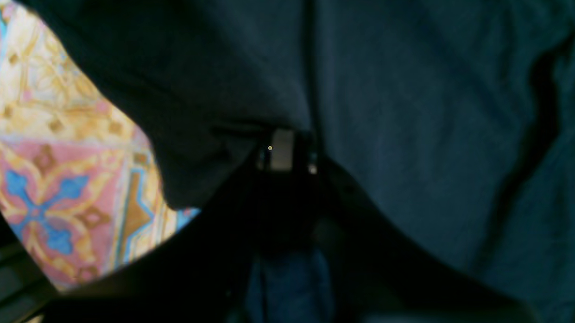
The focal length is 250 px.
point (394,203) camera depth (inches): 6
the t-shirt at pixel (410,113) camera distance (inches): 6
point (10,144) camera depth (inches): 6
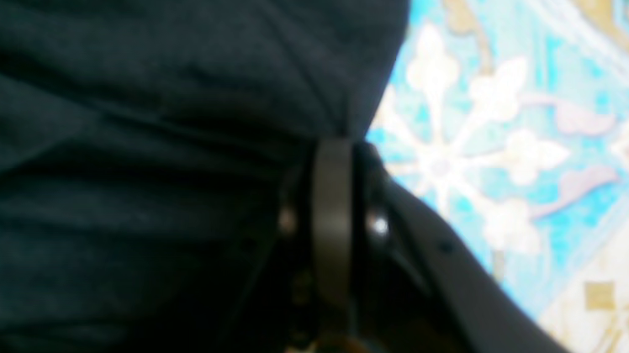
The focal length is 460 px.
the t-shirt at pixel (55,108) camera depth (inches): 5
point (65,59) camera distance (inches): 5
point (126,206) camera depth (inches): 5
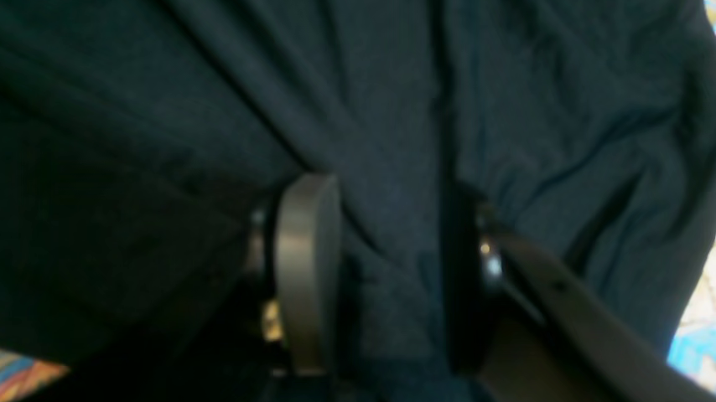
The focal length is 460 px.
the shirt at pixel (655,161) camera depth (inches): 8
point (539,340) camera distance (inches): 3
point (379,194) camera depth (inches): 8
